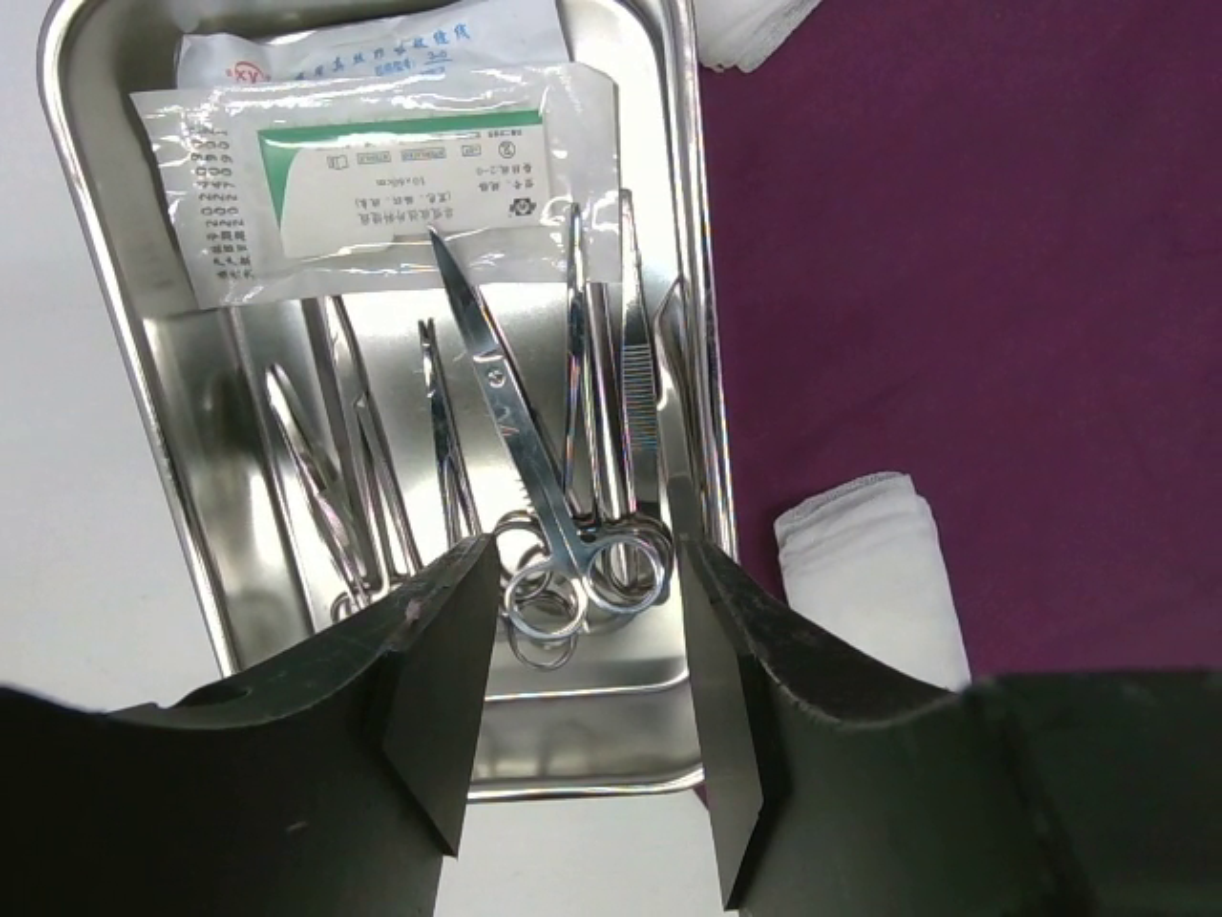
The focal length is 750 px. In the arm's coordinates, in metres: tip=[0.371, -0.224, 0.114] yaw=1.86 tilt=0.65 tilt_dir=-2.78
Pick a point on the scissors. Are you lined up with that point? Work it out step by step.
Scissors: pixel (575, 545)
Spot straight below the gripper: (613, 449)
Offset right in the image ≈ -0.013 m
Offset up in the image ≈ -0.032 m
Image right, in the arm's axes = (cos(yaw), sin(yaw)) = (cos(1.86), sin(1.86)) = (-0.285, 0.958)
Image up, in the arm's axes = (-sin(yaw), cos(yaw)) = (-0.958, -0.285)
Move = offset right * image right + offset up * image up = -0.013 * (-0.285, 0.958) + (-0.032) * (-0.958, -0.285) = (0.034, -0.003) m
Goal = tip + move = (0.371, -0.224) + (0.034, -0.003) = (0.405, -0.227) m
Distance to move = sqrt(0.034^2 + (-0.003)^2) = 0.034 m
Lined up (within 0.02 m)? 0.034 >= 0.02, so no
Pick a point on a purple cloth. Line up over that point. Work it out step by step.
Purple cloth: pixel (965, 191)
Spot straight below the gripper: (613, 449)
Offset right in the image ≈ 0.103 m
Offset up in the image ≈ 0.077 m
Image right, in the arm's axes = (cos(yaw), sin(yaw)) = (cos(1.86), sin(1.86)) = (-0.285, 0.958)
Image up, in the arm's axes = (-sin(yaw), cos(yaw)) = (-0.958, -0.285)
Move = offset right * image right + offset up * image up = 0.103 * (-0.285, 0.958) + 0.077 * (-0.958, -0.285) = (-0.103, 0.077) m
Goal = tip + move = (0.371, -0.224) + (-0.103, 0.077) = (0.268, -0.147) m
Distance to move = sqrt((-0.103)^2 + 0.077^2) = 0.129 m
Lined up already (within 0.02 m)? 0.129 >= 0.02, so no
